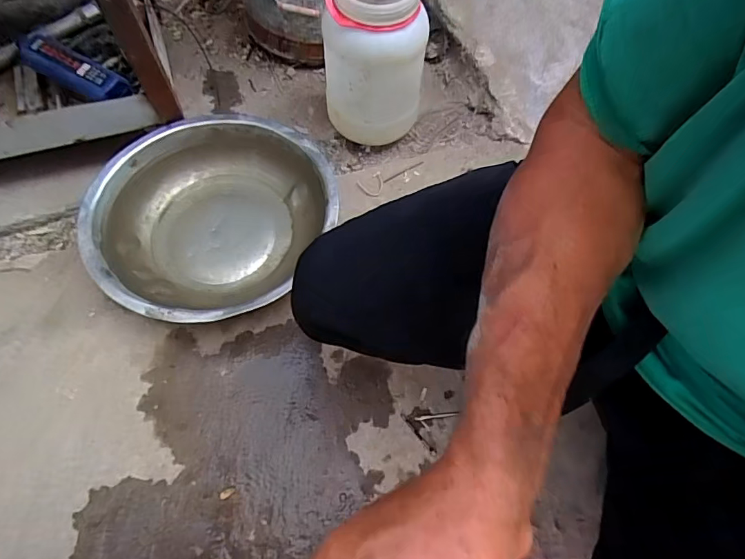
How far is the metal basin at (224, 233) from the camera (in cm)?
76.2
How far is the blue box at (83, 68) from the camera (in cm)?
78.6
